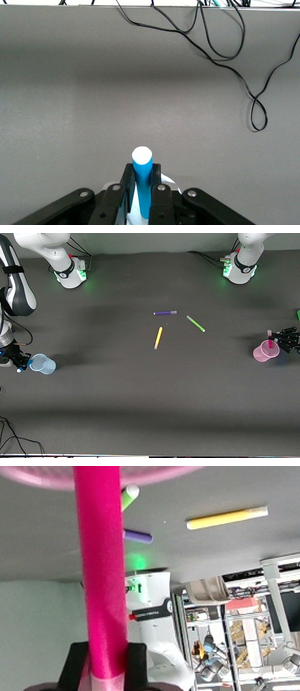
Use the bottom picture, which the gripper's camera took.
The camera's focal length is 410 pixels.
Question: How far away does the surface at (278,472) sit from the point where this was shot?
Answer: about 48.7 cm

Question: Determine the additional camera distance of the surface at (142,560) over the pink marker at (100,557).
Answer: about 91.8 cm

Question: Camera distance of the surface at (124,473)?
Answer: about 16.5 cm

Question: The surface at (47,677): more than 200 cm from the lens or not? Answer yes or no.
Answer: no

